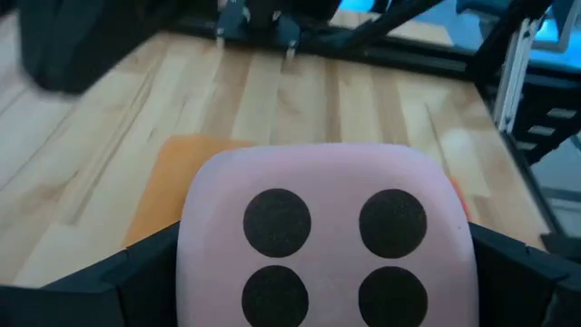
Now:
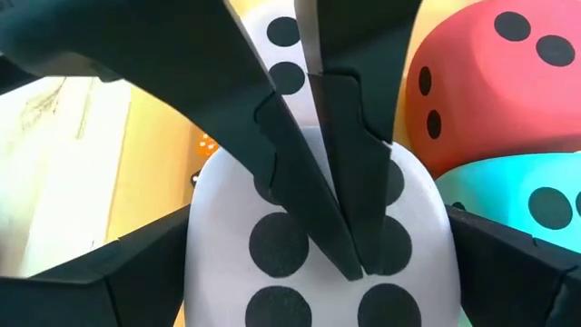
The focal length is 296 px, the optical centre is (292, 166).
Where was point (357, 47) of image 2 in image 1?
moved
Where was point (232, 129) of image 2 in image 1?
moved
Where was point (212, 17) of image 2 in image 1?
moved
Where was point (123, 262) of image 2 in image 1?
on the gripper
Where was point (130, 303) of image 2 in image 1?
on the gripper
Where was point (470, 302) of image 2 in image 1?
on the gripper
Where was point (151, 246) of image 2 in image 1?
on the gripper
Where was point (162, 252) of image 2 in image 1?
on the gripper
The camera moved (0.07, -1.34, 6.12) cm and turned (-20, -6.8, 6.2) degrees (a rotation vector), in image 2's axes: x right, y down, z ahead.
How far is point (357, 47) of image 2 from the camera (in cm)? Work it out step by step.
Match in image 1: it moved, so can't triangulate
Estimated depth ≈ 4.7 cm
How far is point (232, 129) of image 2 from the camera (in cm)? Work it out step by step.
Match in image 1: it moved, so can't triangulate
Estimated depth ≈ 5.1 cm
